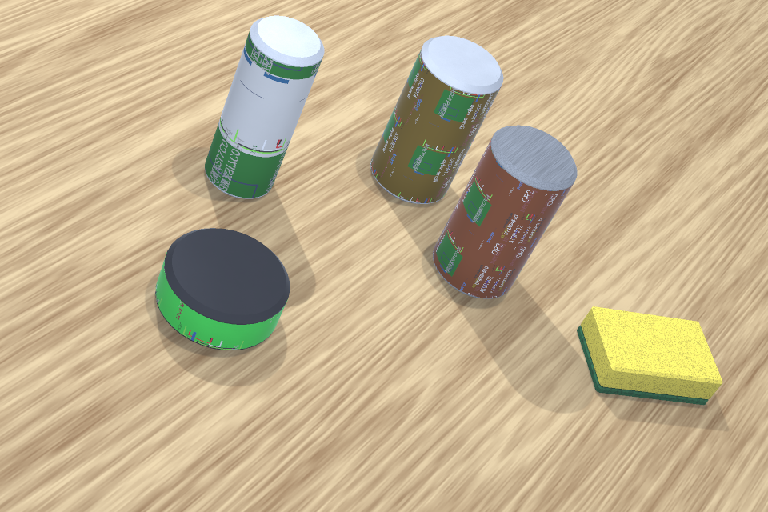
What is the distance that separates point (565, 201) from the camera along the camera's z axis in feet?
3.560

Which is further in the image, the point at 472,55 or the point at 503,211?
the point at 472,55

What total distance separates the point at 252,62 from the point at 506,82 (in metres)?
0.375

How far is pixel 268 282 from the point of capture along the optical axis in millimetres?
847

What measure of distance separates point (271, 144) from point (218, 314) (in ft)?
0.501

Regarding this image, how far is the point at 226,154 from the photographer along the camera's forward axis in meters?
0.920

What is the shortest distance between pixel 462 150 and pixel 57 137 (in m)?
0.302

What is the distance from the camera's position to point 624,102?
1.231 metres

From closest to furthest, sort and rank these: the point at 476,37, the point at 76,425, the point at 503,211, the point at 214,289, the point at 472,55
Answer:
the point at 76,425 < the point at 214,289 < the point at 503,211 < the point at 472,55 < the point at 476,37

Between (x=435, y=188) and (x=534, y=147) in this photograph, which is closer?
(x=534, y=147)

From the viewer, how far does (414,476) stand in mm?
821

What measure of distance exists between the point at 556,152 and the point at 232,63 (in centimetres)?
30.1

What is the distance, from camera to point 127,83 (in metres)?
0.995

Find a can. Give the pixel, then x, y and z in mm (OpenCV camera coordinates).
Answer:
(504, 211), at (84, -31, 898)

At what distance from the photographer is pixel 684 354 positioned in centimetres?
95.2

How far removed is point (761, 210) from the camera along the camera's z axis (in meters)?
1.180

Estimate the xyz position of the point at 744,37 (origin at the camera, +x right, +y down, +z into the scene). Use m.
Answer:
(0.398, -0.241, 1.415)

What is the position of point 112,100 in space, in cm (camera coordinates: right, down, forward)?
(-20.6, -11.8, 97.5)
